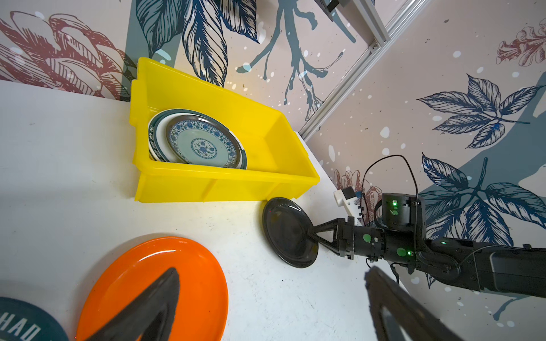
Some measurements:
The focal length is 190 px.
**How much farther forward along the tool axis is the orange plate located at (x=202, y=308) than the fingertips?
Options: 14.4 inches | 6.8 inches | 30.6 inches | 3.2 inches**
3.2 inches

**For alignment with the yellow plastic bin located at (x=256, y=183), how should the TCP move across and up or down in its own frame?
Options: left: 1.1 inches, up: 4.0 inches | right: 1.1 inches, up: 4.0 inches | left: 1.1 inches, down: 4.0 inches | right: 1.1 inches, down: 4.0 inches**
left: 1.1 inches, down: 4.0 inches

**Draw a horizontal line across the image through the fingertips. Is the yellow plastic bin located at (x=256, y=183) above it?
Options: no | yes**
yes

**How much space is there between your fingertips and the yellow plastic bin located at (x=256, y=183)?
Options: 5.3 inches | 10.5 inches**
10.5 inches

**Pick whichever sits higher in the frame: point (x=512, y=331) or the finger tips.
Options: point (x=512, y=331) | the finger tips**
the finger tips

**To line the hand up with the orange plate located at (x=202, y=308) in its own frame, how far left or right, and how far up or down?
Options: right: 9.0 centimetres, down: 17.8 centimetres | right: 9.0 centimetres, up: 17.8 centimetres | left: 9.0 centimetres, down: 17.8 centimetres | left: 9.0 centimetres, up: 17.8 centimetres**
left: 9.0 centimetres, down: 17.8 centimetres

